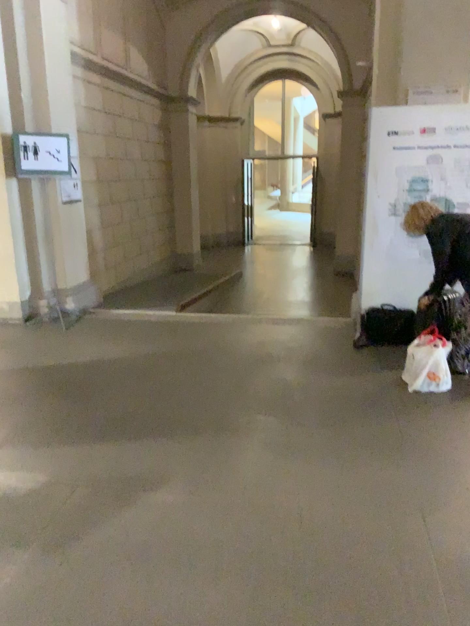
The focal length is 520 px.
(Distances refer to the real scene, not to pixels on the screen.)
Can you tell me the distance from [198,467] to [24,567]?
929 mm

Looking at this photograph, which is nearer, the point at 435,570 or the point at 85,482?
the point at 435,570

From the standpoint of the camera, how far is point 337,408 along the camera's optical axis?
3.34 m

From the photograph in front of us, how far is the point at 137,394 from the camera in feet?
11.8

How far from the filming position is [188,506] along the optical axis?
238 centimetres

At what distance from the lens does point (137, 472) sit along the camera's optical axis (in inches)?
104

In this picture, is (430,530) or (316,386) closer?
(430,530)

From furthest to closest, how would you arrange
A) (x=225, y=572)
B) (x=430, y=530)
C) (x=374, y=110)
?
(x=374, y=110), (x=430, y=530), (x=225, y=572)

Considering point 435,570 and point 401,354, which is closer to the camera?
point 435,570

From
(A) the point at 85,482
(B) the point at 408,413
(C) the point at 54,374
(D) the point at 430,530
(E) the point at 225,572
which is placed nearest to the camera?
(E) the point at 225,572

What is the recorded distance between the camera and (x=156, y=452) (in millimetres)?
2824

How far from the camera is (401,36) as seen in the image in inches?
166

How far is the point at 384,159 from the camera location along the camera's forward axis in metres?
4.27

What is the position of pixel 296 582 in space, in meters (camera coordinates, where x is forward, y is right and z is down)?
(1.93, 0.22, 1.00)

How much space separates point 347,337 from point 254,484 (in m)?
2.42

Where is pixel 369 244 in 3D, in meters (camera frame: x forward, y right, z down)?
(4.47, 1.14, -0.57)

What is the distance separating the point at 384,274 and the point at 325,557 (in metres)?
2.94

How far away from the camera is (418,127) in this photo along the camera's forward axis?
4.15 metres

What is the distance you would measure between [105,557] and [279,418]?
1430mm

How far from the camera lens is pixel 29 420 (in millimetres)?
3209

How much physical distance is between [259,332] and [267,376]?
3.30ft

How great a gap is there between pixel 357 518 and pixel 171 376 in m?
1.96

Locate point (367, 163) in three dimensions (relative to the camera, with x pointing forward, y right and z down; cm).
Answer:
(428, 107, -121)
